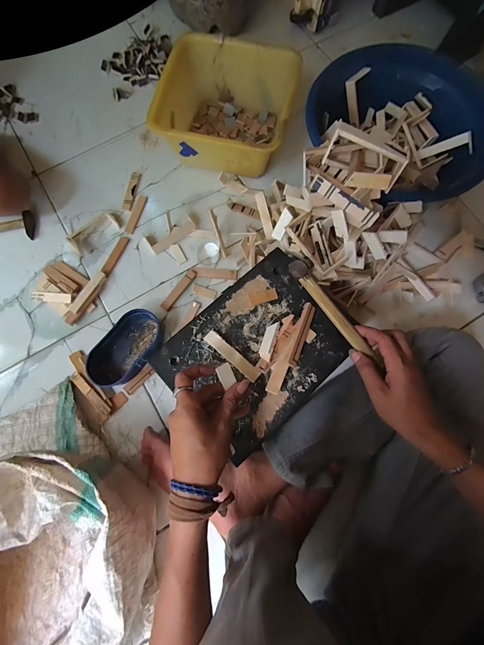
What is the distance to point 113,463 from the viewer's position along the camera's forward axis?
0.493m

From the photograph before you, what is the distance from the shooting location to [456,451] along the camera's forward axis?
1.044 ft

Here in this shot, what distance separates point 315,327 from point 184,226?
364mm

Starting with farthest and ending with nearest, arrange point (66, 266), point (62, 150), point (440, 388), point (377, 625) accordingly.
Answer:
1. point (62, 150)
2. point (66, 266)
3. point (440, 388)
4. point (377, 625)

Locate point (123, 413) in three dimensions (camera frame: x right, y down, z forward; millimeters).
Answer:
(-221, 169, 535)

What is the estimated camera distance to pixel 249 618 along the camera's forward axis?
0.664ft

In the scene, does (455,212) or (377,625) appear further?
(455,212)

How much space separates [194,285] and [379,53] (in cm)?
59.1

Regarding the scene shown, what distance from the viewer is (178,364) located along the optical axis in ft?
1.413

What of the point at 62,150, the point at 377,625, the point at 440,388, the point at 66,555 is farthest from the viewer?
the point at 62,150

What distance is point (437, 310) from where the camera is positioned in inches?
22.80

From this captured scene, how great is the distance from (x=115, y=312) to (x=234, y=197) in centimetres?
35.9

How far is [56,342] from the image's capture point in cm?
57.2

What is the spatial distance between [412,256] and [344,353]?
33.7 centimetres

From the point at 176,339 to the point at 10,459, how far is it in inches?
10.97

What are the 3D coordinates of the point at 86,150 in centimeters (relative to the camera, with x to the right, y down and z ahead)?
(-36.2, -40.1, 67.1)

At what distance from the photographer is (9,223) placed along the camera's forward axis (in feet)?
2.028

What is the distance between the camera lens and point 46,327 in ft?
1.891

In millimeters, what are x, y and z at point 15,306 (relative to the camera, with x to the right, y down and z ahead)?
(-463, -33, 590)

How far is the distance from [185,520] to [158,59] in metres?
0.958

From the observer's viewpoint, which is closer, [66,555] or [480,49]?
[66,555]

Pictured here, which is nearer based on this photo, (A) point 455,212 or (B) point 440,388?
(B) point 440,388

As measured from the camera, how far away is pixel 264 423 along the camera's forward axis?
1.344 ft
